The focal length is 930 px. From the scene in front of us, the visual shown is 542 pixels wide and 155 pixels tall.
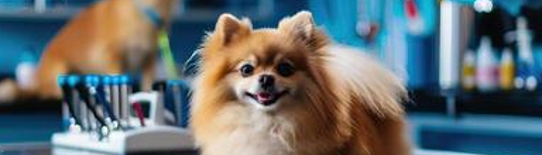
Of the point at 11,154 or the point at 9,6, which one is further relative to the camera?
the point at 9,6

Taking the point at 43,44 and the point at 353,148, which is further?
the point at 43,44

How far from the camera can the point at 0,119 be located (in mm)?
3345

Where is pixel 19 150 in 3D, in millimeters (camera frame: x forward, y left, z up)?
(1920, 517, -149)

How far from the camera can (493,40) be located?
9.64 feet

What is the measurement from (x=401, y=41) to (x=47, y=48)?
1.33 metres

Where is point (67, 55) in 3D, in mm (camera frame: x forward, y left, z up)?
(3425, 747, 80)

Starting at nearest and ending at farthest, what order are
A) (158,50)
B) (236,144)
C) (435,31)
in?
1. (236,144)
2. (435,31)
3. (158,50)

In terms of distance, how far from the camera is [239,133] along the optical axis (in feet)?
3.99

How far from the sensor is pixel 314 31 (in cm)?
125

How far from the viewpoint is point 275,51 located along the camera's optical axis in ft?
3.96

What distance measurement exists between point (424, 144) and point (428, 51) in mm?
309

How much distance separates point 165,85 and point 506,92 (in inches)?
41.8

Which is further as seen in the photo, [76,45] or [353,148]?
[76,45]

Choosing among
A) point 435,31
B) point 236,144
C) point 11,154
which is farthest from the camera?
point 435,31

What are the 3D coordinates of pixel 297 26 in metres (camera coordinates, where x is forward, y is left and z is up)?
(1.25, -0.03, 0.07)

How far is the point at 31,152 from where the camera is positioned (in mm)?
1843

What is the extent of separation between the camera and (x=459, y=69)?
2.86 metres

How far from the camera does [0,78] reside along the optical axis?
3433 mm

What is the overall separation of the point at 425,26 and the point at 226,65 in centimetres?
194

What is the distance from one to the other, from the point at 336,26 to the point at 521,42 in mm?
1096

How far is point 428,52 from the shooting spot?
9.92 feet
